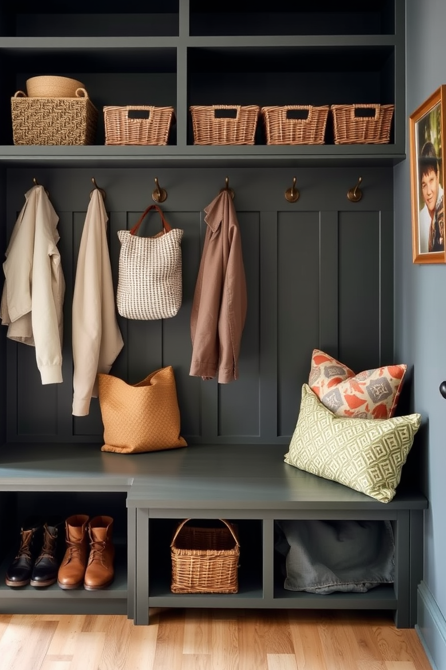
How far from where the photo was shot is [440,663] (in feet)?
7.00

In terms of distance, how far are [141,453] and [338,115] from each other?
152 centimetres

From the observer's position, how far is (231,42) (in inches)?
100

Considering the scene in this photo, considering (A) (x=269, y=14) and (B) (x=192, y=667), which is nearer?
(B) (x=192, y=667)

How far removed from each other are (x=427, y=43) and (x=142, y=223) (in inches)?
50.3

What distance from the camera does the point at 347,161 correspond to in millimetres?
2669

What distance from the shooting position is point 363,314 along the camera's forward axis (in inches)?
114

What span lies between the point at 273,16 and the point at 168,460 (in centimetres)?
186

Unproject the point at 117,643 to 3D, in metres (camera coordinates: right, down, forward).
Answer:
(-0.35, 1.03, 2.32)

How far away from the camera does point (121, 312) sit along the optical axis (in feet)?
9.03

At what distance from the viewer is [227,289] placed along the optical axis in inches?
106

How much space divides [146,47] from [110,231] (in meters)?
0.74

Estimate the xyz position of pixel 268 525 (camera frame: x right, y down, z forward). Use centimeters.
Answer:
(16, 66, 241)

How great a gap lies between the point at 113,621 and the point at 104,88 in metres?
2.10

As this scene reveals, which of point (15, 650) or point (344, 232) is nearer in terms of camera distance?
point (15, 650)

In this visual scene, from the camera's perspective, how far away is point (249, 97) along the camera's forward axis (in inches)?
113

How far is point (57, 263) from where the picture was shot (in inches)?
109

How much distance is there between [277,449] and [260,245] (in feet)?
2.79

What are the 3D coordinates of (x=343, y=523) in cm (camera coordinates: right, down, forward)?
(45, 71, 262)

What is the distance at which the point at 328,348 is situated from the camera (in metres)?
2.90

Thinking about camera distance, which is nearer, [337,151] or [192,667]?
[192,667]
